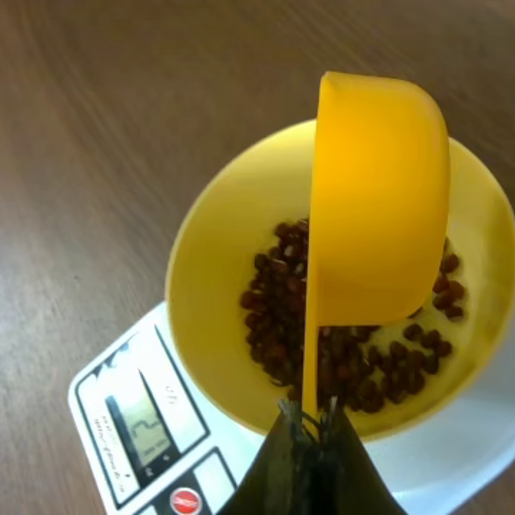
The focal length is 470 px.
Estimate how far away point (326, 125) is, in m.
0.109
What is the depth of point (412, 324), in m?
0.181
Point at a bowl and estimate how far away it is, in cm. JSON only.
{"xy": [255, 195], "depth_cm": 19.3}
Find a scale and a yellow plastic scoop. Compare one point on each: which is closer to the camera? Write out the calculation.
Scale: at (169, 451), depth: about 20.7 cm
Yellow plastic scoop: at (382, 169), depth: about 10.8 cm
Compare the depths: 10.8 < 20.7
Answer: yellow plastic scoop
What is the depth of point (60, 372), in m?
0.262
